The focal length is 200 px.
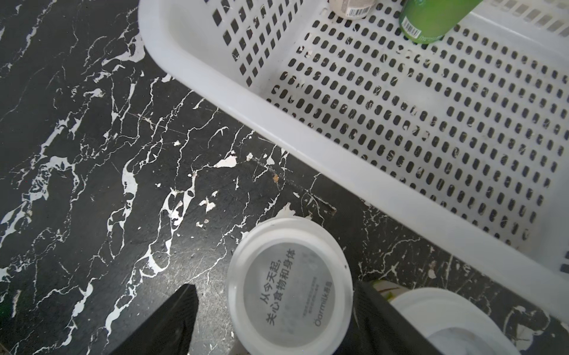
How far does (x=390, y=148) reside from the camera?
0.184 m

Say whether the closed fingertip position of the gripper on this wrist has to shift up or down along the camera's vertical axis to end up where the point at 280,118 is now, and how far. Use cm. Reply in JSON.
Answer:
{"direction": "up", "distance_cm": 7.6}

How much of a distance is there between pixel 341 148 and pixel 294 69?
145mm

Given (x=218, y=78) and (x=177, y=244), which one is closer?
(x=218, y=78)

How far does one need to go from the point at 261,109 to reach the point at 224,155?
0.116 meters

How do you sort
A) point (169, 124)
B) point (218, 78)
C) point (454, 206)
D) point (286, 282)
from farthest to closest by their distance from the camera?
1. point (169, 124)
2. point (454, 206)
3. point (286, 282)
4. point (218, 78)

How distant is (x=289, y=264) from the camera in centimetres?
11.5

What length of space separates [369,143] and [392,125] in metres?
0.026

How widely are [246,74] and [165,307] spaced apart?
6.49 inches

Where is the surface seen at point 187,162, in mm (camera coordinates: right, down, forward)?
(-87, -16, 197)

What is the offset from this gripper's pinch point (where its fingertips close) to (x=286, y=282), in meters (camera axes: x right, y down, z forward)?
(0.005, 0.004, 0.018)

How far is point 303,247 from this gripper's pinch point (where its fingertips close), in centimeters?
2.6

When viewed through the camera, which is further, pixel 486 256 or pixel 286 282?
pixel 286 282

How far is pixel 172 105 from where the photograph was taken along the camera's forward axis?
207mm

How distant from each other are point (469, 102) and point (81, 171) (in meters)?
0.387

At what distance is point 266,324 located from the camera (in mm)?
108

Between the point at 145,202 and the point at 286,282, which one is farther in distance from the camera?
the point at 145,202

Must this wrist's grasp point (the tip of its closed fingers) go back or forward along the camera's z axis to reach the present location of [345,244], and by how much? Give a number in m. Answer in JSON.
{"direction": "forward", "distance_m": 0.084}

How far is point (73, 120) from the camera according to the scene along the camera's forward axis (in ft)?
0.689

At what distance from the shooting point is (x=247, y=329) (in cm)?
10.4

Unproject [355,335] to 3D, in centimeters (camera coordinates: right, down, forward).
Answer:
(6.7, 12.3, 16.7)

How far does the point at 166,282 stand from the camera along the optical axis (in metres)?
0.181

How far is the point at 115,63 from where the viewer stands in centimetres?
21.8

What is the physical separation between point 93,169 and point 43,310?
12.7 centimetres

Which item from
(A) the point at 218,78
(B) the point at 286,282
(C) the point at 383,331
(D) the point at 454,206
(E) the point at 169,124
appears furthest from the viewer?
(E) the point at 169,124

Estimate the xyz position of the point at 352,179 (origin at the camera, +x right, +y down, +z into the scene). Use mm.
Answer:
(32, 0, 82)

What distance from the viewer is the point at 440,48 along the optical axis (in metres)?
0.197
